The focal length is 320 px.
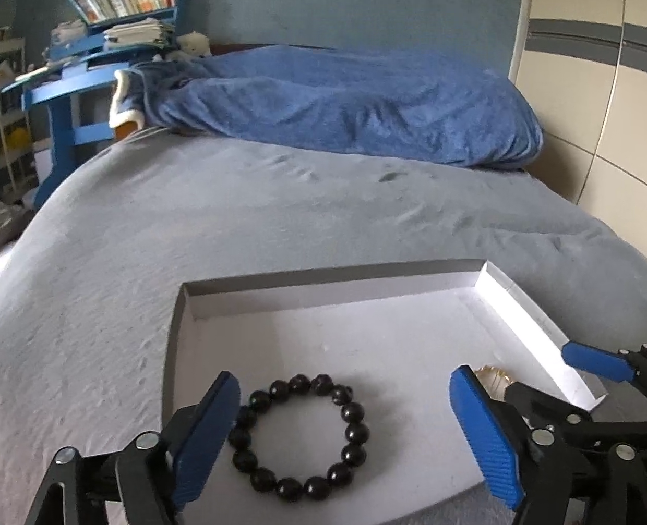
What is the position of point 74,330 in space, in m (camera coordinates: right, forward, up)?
(-0.217, 0.212, -0.052)

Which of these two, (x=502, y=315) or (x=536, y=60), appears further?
(x=536, y=60)

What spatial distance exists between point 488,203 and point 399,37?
136.1 cm

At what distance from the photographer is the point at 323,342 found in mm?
239

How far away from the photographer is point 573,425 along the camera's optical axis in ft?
0.313

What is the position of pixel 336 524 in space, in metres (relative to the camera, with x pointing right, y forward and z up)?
(0.004, 0.125, -0.134)

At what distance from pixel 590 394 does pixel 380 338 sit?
18.6 centimetres

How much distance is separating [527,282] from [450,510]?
31.3 centimetres

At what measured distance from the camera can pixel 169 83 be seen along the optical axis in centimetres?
81.0

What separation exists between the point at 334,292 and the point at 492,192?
598mm

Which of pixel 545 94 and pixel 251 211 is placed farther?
pixel 545 94

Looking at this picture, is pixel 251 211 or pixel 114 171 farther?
pixel 114 171

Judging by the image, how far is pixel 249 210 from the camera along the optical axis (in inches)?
17.18

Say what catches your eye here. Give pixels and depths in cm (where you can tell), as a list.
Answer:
- black bead bracelet (300,436)
- shallow white box tray (346,321): 26.0 cm

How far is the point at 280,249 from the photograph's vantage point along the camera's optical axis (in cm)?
35.8

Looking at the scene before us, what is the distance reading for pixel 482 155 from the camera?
2.809 feet

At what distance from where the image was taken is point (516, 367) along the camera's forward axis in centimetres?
22.5

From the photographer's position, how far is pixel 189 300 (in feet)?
0.772
